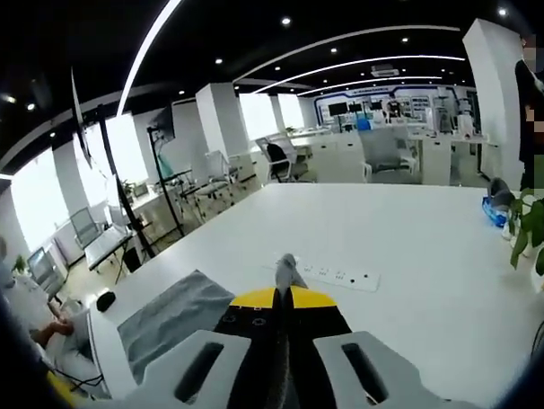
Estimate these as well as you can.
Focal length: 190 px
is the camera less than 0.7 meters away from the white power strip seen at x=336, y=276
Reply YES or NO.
YES.
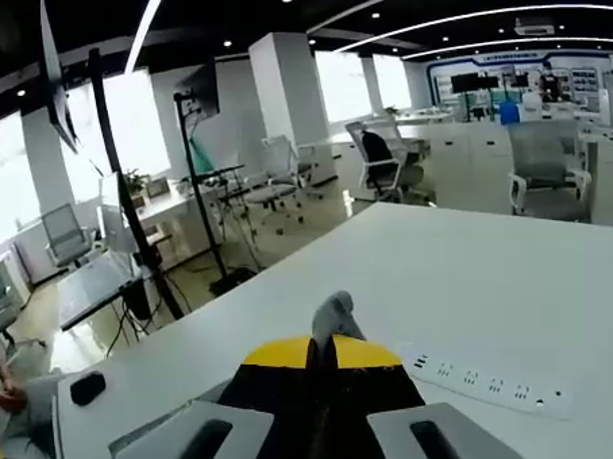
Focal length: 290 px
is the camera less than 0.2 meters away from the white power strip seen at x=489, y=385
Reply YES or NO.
NO.
